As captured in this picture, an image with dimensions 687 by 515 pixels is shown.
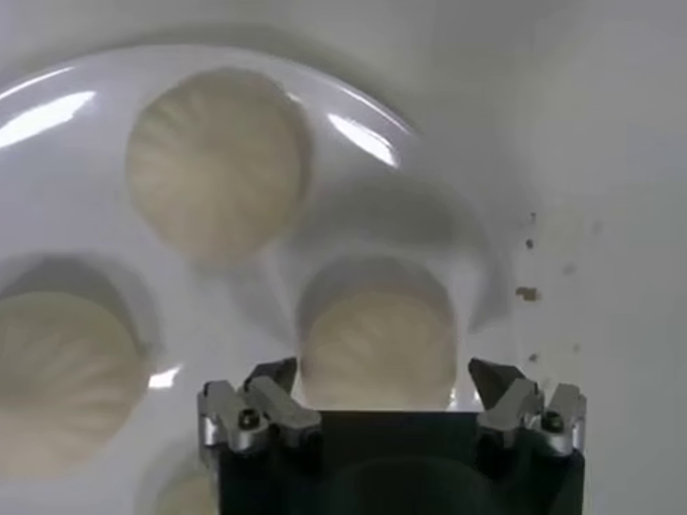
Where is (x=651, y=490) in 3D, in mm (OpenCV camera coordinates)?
(196, 148, 282)

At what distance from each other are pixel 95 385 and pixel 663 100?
35.5cm

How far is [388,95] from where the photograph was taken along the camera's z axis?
25.6cm

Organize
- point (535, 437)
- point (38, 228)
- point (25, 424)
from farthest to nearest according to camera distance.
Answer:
point (38, 228) → point (25, 424) → point (535, 437)

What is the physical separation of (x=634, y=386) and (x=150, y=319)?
286 mm

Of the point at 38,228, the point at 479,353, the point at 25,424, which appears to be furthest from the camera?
the point at 479,353

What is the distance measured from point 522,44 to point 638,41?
8.0 cm

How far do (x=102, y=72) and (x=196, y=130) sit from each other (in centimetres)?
4.6

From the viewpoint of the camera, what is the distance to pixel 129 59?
21.3 cm

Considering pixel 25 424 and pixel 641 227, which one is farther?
pixel 641 227

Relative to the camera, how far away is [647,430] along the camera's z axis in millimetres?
281

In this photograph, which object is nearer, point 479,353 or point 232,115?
point 232,115

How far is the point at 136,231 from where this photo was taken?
0.753 feet

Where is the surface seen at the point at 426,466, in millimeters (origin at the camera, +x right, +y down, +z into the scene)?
(24, 62, 135)

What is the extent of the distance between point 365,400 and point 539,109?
19.5 centimetres

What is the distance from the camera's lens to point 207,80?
0.222 meters

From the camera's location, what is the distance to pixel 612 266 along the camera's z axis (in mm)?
277

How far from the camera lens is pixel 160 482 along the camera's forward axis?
0.767ft

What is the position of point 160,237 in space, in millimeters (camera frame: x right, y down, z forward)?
(-88, -10, 228)

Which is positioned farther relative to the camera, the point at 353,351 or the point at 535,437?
the point at 353,351

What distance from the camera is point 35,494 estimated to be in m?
0.222

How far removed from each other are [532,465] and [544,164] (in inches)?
7.41

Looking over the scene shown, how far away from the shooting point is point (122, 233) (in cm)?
22.8
